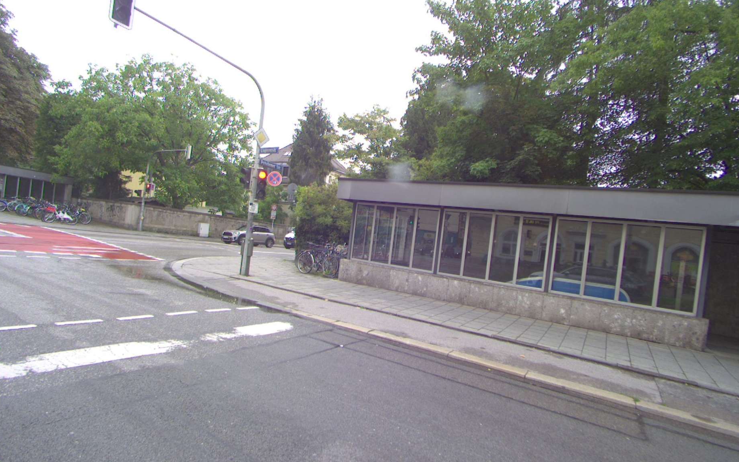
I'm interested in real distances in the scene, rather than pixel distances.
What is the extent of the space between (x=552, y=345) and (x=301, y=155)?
143ft

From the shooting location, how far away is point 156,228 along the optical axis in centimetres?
2925

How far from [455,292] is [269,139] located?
678cm

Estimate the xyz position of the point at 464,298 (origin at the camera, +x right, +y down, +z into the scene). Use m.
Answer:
(2.48, 1.69, 10.29)

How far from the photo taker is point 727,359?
734 cm

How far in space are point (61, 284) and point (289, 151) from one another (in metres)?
51.6

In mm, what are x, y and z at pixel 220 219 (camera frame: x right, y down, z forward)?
(-12616, -944, 33797)

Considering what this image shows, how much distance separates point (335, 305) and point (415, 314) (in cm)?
175

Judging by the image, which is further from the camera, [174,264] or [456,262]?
[456,262]

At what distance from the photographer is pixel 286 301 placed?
28.1ft

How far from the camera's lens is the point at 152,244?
1881cm

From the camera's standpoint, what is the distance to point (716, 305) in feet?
35.1

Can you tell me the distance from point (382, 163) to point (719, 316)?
707 inches

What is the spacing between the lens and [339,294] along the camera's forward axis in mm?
10003

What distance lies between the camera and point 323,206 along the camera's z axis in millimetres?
18073

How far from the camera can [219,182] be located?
3176 centimetres

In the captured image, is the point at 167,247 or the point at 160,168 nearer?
the point at 167,247

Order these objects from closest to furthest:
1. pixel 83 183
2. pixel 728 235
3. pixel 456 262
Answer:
pixel 728 235
pixel 456 262
pixel 83 183

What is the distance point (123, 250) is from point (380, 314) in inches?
432

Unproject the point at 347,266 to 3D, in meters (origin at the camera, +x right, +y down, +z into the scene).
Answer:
(-0.68, 1.07, 12.31)

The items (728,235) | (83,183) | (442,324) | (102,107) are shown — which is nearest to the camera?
(442,324)

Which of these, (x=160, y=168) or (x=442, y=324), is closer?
(x=442, y=324)

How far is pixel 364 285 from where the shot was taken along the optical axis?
1189 centimetres
